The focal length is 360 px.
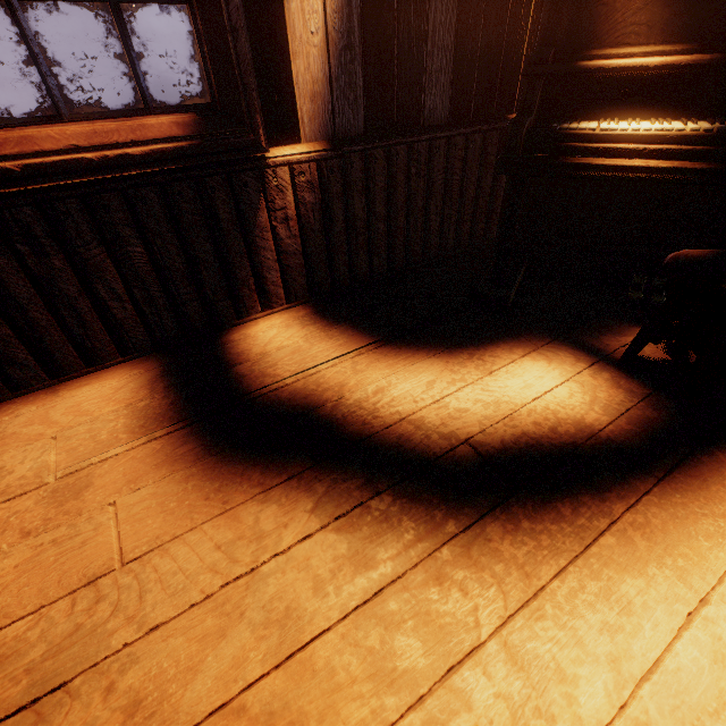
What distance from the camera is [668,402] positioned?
1.53 m

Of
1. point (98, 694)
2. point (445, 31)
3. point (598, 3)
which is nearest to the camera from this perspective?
point (98, 694)

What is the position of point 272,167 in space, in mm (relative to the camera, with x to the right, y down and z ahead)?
(-452, -980, 1818)

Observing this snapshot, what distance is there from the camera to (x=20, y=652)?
0.95 meters

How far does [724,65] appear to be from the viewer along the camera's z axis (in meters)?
1.48

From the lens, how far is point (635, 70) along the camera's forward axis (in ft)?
5.27

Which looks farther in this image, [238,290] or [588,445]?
[238,290]

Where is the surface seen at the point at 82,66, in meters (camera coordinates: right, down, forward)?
(-19.86, -20.98, 25.67)

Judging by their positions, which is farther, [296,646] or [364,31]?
[364,31]

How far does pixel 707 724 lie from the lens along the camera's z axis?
0.79m

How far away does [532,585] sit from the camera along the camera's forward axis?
1.01 meters

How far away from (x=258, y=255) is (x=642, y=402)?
198 centimetres

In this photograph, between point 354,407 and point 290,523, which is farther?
point 354,407

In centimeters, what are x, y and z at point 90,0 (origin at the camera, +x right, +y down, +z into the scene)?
(-96, -127, 128)

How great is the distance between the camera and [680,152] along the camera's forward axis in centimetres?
152

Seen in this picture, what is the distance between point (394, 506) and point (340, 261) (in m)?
1.59

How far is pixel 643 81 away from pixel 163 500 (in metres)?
2.65

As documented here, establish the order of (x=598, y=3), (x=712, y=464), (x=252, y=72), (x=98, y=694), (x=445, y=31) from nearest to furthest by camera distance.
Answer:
(x=98, y=694)
(x=712, y=464)
(x=252, y=72)
(x=598, y=3)
(x=445, y=31)

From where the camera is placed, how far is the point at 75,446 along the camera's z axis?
1.48m

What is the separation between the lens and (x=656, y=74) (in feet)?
5.24

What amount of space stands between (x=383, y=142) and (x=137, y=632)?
2.36 m

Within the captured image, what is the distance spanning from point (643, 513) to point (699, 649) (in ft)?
1.17

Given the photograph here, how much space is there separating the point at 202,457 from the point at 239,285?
1023 mm
